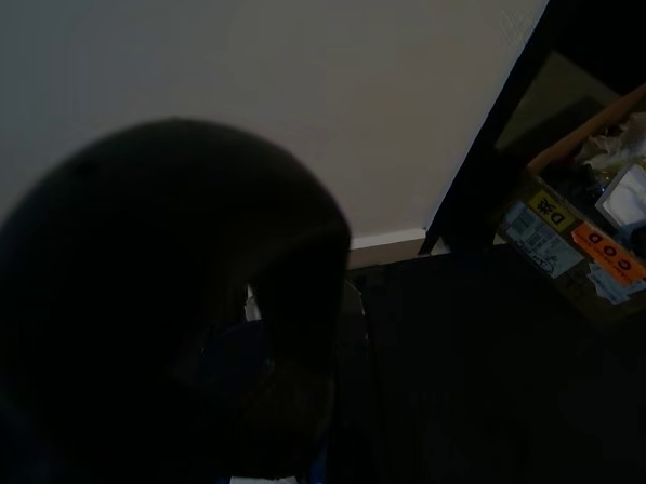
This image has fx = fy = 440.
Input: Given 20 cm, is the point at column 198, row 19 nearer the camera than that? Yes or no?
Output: No.
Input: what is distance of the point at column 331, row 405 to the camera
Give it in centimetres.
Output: That's 7.0 cm.
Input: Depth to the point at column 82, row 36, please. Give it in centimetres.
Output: It's 33.8 cm away.
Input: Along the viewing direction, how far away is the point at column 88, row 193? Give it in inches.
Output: Maybe 3.0 in.
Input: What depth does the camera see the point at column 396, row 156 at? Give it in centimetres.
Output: Its depth is about 55.5 cm.
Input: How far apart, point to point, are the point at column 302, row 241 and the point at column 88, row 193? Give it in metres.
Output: Close to 0.038 m.
